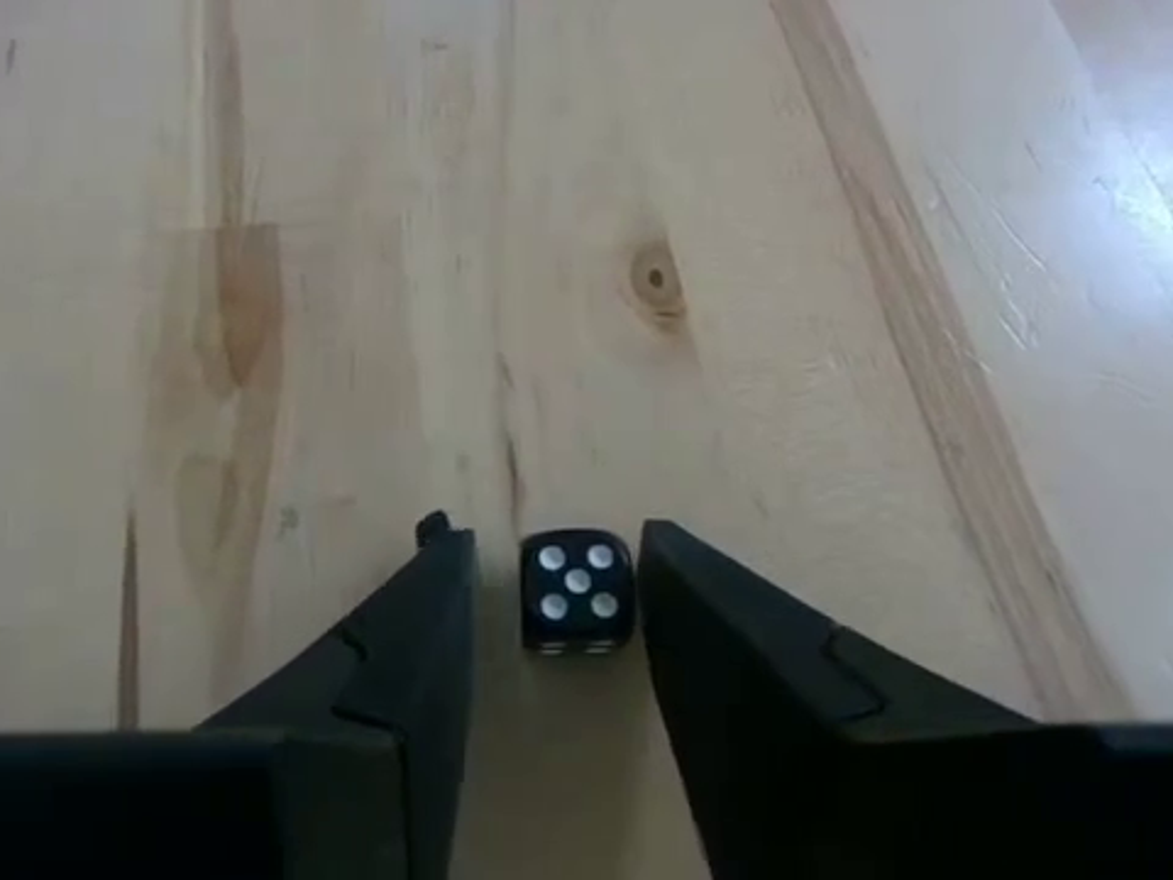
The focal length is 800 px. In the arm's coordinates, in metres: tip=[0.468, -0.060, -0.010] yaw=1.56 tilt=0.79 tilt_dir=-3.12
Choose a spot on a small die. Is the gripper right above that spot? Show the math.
Small die: pixel (577, 587)
Where the gripper would land: (577, 570)
Gap right in the image ~ 0.000 m
Gap up in the image ~ -0.003 m
Image right, in the arm's axes = (cos(yaw), sin(yaw)) = (cos(1.56), sin(1.56)) = (0.011, 1.000)
Image up, in the arm's axes = (-sin(yaw), cos(yaw)) = (-1.000, 0.011)
Move = gap right * image right + gap up * image up = 0.000 * (0.011, 1.000) + (-0.003) * (-1.000, 0.011) = (0.003, 0.000) m
New position = tip + move = (0.468, -0.060) + (0.003, 0.000) = (0.471, -0.060) m
Length of the move = sqrt(0.003**2 + 0.000**2) = 0.003 m
Lined up (within 0.02 m)? 0.003 < 0.02, so yes
